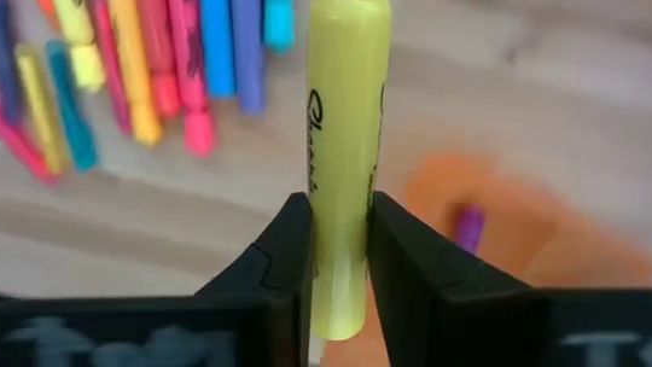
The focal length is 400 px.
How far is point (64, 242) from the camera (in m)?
0.302
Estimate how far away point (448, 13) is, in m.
0.223
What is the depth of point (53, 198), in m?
0.288
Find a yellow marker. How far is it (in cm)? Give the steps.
Position in the image: (339, 114)
Edges: (306, 135), (379, 136)
Size in pixels = √((379 - 306)² + (136 - 135)²) = 73 px
Physical size ≈ 1.6 cm
Depth = focal length · physical size / size in pixels = 400 · 1.6 / 73 = 8.8 cm
